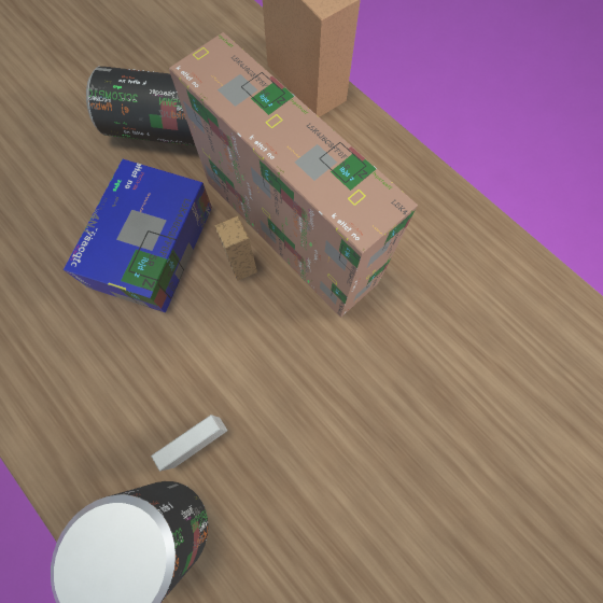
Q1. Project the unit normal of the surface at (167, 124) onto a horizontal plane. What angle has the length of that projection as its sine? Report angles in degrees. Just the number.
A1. 65

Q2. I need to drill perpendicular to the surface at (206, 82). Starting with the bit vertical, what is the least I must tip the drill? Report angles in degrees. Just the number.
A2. 0

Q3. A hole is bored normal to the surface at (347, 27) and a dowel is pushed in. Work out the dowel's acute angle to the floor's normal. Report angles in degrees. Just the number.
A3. 90

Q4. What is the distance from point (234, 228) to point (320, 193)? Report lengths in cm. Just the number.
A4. 10.0

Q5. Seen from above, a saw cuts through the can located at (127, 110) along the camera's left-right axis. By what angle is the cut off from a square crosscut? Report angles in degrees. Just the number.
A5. 83

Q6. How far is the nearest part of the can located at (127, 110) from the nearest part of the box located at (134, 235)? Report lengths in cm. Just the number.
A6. 4.1

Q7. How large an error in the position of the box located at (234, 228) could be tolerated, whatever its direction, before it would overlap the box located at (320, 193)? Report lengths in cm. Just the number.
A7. 2.1

